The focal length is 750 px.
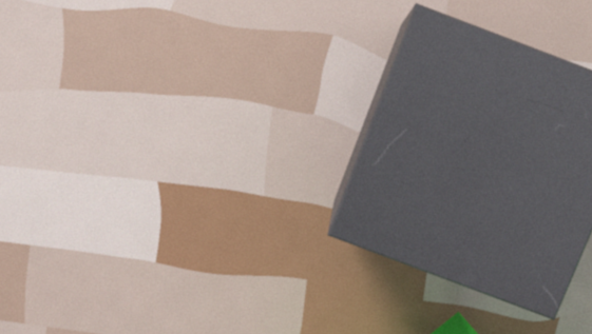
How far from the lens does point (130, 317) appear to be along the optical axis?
169mm

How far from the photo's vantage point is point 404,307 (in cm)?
16.4

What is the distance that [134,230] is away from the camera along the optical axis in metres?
0.167

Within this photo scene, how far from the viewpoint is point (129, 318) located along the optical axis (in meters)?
0.169

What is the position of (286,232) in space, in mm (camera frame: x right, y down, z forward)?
(-2, 14, 164)

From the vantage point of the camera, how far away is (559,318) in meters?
0.162

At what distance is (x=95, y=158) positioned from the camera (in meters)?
0.166

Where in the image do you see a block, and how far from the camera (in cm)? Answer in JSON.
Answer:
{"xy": [484, 160], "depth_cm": 11.9}

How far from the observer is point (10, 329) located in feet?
0.564

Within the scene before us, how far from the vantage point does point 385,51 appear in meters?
0.159
